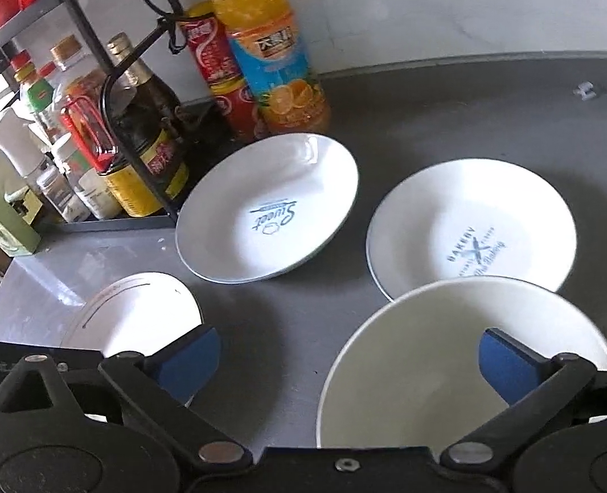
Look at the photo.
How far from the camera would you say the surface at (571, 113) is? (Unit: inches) about 16.1 inches
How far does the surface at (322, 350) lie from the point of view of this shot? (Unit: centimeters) about 35.3 centimeters
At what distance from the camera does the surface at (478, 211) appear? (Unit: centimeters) about 36.8 centimeters
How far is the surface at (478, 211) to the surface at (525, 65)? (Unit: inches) about 8.8 inches
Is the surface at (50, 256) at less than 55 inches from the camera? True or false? true
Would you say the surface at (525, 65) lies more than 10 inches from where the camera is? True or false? true
